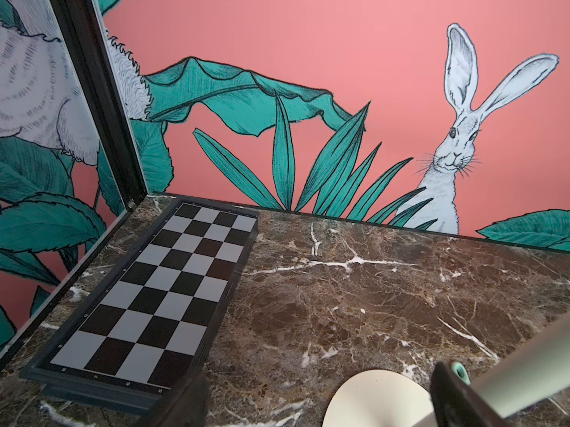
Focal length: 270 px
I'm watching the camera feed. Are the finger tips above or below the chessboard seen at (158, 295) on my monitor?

The finger tips appear below the chessboard seen at (158, 295) in the image.

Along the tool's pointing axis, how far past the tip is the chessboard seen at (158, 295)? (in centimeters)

Something like 15.7 cm.

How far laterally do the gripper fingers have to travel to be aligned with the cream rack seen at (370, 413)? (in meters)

About 0.053 m to the right.

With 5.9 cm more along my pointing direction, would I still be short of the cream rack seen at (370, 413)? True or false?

True

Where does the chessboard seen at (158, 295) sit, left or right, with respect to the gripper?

Left, I think.

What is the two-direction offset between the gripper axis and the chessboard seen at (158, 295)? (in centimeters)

It's 16.6 cm to the left and 9.6 cm down.

